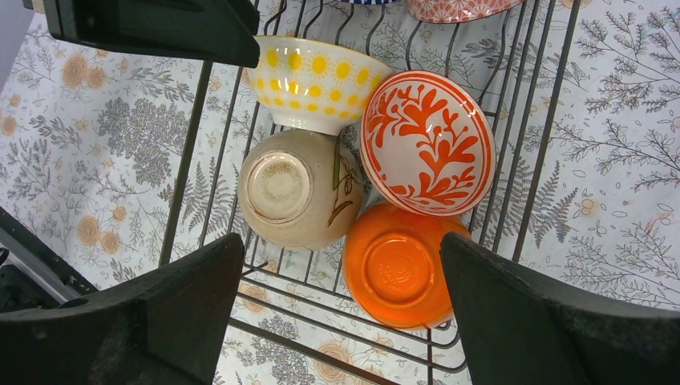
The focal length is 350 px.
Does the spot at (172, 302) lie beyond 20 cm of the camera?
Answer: No.
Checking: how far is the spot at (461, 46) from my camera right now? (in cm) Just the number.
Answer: 33.0
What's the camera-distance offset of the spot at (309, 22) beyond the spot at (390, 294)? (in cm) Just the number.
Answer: 11.5
